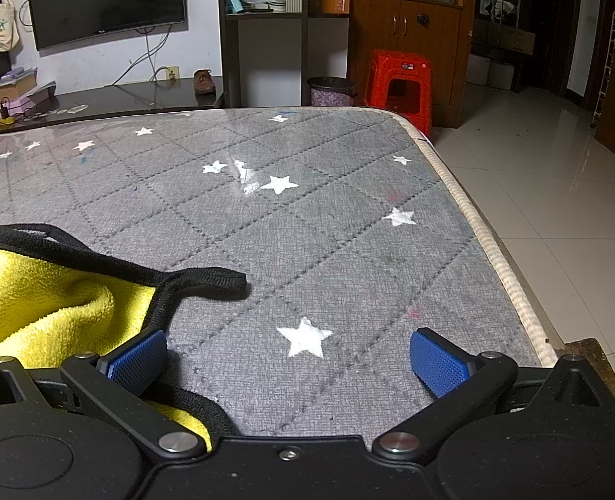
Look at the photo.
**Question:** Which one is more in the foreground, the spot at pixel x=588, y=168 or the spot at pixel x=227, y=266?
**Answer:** The spot at pixel x=227, y=266

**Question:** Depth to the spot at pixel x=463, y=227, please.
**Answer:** 21.6 cm

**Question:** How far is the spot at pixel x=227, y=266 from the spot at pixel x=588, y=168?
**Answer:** 273.4 cm

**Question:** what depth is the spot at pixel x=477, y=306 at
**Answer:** 16.6 cm

